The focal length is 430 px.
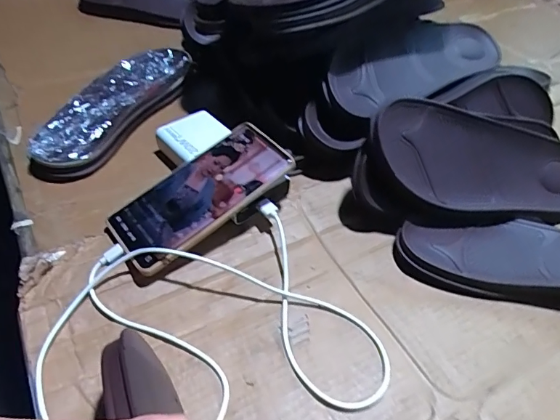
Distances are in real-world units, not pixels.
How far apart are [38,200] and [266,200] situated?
222mm

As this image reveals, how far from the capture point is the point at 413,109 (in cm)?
40.3

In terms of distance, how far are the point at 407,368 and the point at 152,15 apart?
0.62 m

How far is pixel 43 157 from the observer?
42.6cm

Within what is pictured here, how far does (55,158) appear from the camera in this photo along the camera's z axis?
1.391ft

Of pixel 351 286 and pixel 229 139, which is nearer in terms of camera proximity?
pixel 351 286

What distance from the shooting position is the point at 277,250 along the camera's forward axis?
405 mm

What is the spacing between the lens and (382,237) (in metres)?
0.43

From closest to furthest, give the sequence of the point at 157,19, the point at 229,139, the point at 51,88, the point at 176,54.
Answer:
the point at 229,139 → the point at 176,54 → the point at 157,19 → the point at 51,88

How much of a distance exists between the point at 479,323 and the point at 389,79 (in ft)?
0.85

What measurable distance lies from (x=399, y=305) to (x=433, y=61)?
289 mm

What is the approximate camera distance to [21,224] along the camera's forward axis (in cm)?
39.0

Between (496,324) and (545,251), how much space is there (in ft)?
0.32

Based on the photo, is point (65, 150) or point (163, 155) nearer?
point (65, 150)

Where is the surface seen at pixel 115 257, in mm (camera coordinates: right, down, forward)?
(-137, 40, 358)

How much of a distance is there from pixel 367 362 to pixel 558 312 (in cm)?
18.3

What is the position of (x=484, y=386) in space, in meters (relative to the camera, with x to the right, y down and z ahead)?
(0.153, 0.132, 0.326)

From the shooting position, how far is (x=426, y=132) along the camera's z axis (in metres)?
0.41

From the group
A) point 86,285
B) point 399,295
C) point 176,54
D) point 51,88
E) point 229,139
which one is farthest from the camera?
point 51,88

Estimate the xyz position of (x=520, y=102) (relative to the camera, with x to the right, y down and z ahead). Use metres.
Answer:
(0.273, -0.122, 0.503)

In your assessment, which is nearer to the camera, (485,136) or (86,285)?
(86,285)

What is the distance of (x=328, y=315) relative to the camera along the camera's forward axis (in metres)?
0.36

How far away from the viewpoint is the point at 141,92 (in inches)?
20.27
